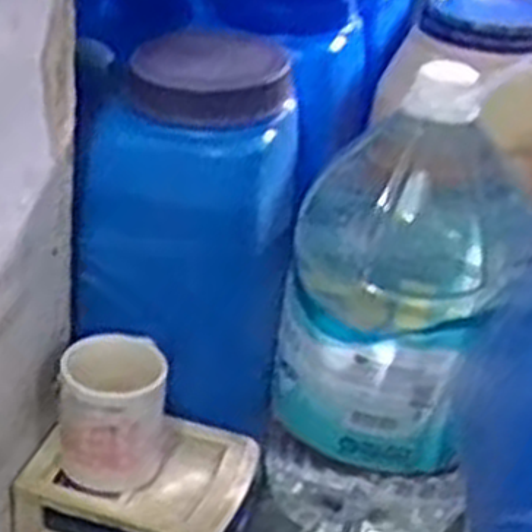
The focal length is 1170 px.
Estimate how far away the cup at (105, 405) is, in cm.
89.3
